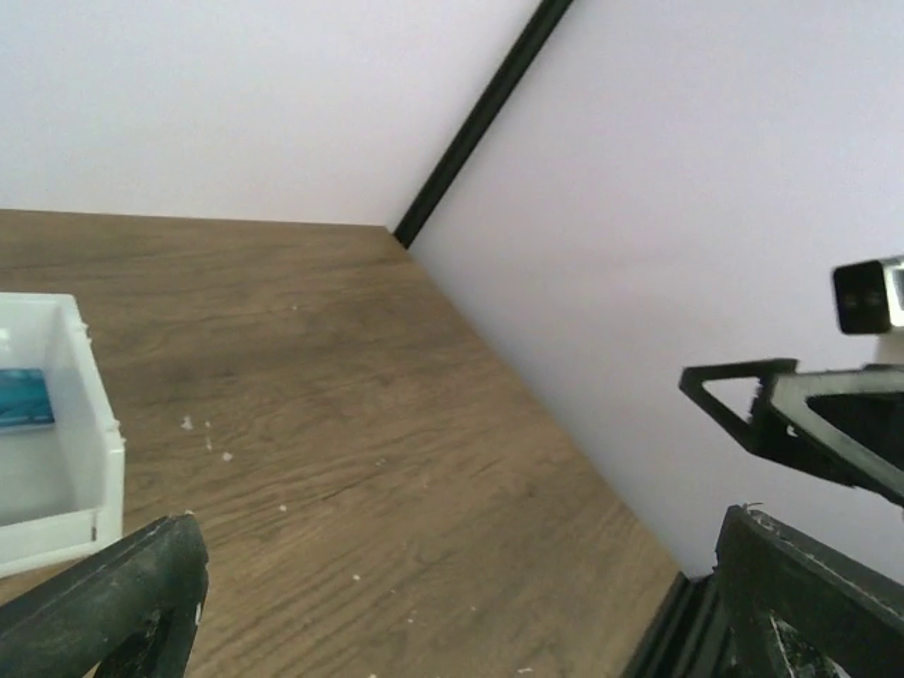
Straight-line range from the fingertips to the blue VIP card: 0.449 m.
